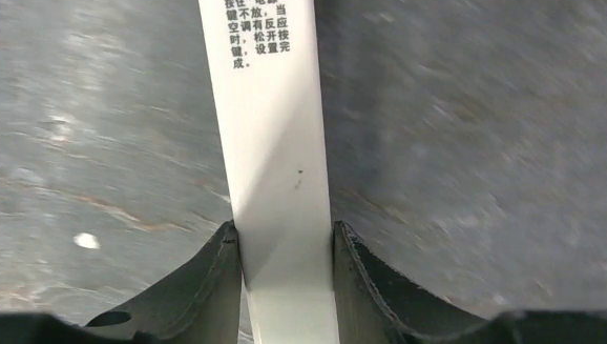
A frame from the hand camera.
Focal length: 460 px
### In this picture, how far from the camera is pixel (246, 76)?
11.7 centimeters

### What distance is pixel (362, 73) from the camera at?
14.4 centimeters

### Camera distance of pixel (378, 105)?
14.8 centimeters

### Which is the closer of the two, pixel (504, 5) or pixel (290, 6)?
pixel (290, 6)

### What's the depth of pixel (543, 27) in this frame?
14.2 centimeters

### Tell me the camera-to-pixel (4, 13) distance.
13.3 centimeters

